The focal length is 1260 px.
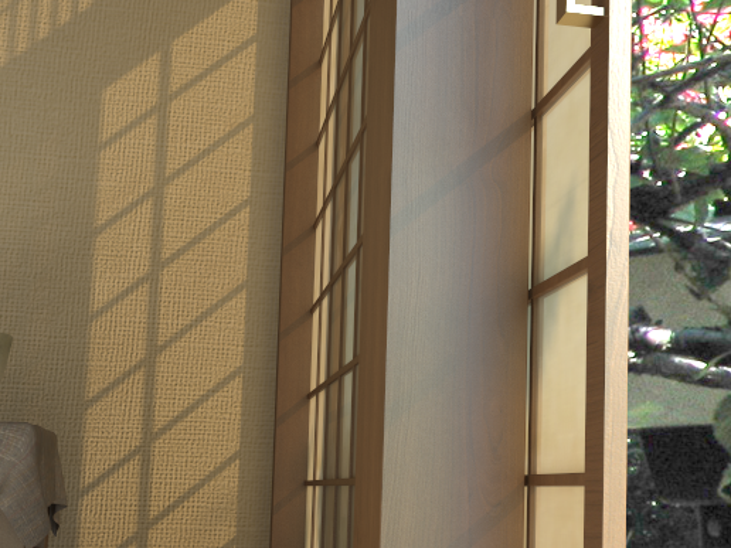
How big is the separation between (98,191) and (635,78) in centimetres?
544

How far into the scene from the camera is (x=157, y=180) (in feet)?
12.3

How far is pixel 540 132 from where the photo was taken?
1705 mm

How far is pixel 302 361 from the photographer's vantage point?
3.66 m

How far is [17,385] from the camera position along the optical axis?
361cm

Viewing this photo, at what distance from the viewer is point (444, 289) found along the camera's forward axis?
64.9 inches

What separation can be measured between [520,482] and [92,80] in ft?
8.28

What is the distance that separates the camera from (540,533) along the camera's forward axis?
1581 millimetres

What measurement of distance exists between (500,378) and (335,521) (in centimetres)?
129

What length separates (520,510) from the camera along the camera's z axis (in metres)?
1.61

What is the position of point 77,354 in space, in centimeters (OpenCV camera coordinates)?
(-82, 23, 365)

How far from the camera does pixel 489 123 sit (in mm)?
1695

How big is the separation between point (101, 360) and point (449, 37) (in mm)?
2204

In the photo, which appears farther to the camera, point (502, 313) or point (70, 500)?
point (70, 500)

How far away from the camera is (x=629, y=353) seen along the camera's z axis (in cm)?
810

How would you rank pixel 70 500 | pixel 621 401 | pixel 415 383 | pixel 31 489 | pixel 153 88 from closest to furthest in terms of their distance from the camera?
pixel 621 401 < pixel 415 383 < pixel 31 489 < pixel 70 500 < pixel 153 88

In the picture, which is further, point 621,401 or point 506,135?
point 506,135

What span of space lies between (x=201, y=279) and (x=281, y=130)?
20.1 inches

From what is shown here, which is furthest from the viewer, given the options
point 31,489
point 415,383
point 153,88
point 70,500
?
point 153,88

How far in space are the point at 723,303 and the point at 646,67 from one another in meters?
1.70

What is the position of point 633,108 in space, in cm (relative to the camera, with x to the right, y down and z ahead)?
(179, -110, 837)

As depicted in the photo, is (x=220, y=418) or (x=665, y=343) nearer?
(x=220, y=418)

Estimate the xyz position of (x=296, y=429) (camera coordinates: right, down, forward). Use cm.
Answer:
(-20, 45, 362)
